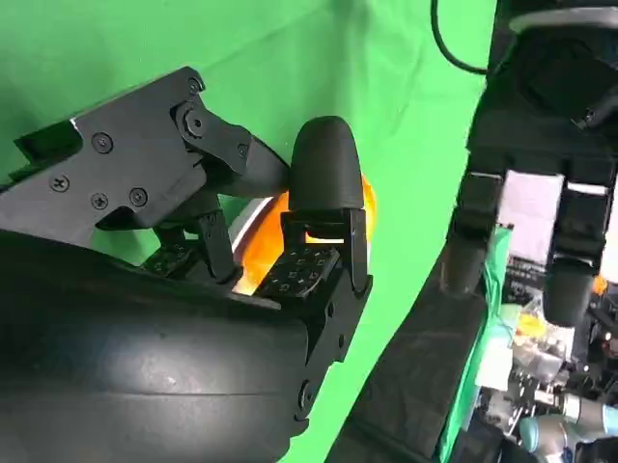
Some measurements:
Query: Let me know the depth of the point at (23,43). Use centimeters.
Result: The point at (23,43) sits about 13.0 cm away.
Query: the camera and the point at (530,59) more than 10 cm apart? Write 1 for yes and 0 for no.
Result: 1
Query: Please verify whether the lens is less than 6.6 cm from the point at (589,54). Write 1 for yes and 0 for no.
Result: 0
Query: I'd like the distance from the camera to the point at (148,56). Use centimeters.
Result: Around 16.2 cm.
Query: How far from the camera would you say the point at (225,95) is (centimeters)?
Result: Depth: 20.0 cm.
